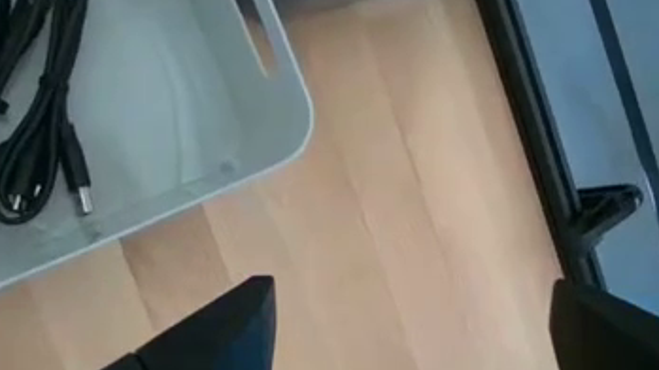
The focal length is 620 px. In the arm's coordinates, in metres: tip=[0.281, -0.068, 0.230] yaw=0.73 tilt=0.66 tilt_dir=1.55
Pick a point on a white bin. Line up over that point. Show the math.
White bin: at (189, 117)
Going straight down, the gripper lands at: (159, 278)
Offset right in the picture ≈ 0.011 m
Offset up in the picture ≈ 0.088 m
Picture right, in the arm's axes = (cos(yaw), sin(yaw)) = (cos(0.73), sin(0.73)) = (0.745, 0.667)
Picture up, in the arm's axes = (-sin(yaw), cos(yaw)) = (-0.667, 0.745)
Move = offset right × picture right + offset up × picture up = 0.011 × (0.745, 0.667) + 0.088 × (-0.667, 0.745) = (-0.051, 0.073) m
New position = tip + move = (0.281, -0.068) + (-0.051, 0.073) = (0.230, 0.005) m
Length of the move = √((-0.051)² + 0.073²) = 0.089 m
Lined up already (within 0.02 m)? 0.089 ≥ 0.02, so no
